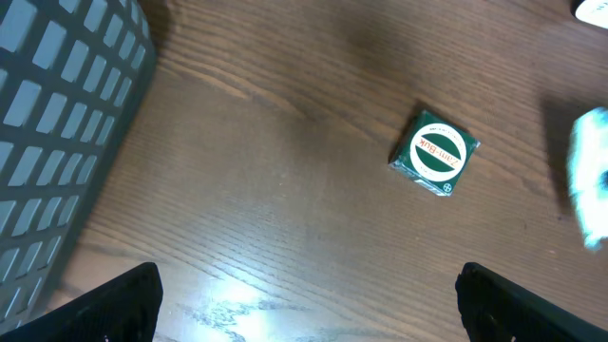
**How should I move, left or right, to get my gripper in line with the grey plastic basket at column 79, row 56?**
That's left.

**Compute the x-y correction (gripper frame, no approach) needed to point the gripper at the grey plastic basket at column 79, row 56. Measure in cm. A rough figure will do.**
Shift 15 cm left and 5 cm up.

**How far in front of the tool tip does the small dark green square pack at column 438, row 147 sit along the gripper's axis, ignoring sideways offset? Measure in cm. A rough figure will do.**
21 cm along the approach axis.

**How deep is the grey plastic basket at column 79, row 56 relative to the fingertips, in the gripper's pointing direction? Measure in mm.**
140 mm along the approach axis.

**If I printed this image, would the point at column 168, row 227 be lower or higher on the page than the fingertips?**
The point at column 168, row 227 is higher in the image.

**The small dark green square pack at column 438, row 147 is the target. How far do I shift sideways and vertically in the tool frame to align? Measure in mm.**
You'd move 129 mm right and 38 mm down.

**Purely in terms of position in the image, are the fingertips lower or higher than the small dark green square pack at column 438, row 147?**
In the image, the fingertips appear lower than the small dark green square pack at column 438, row 147.

